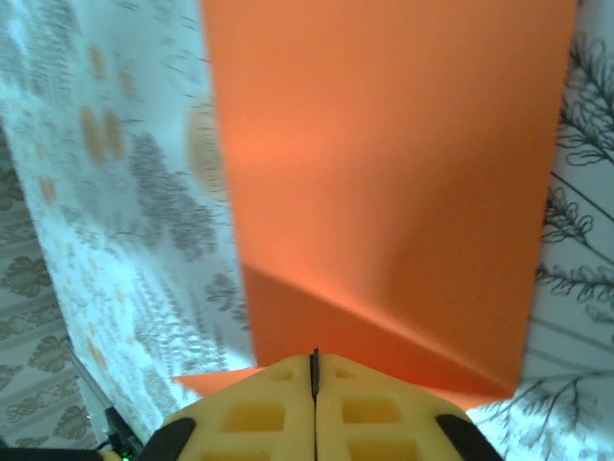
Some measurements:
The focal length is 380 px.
Which way and how far, horizontally and vertically, to line the fingers up with the paper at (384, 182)?
(a) right: 18 mm, up: 42 mm
(b) right: 18 mm, down: 42 mm
=> (a) right: 18 mm, up: 42 mm
Let me know the depth of the paper.
(a) 96 mm
(b) 149 mm
=> (a) 96 mm
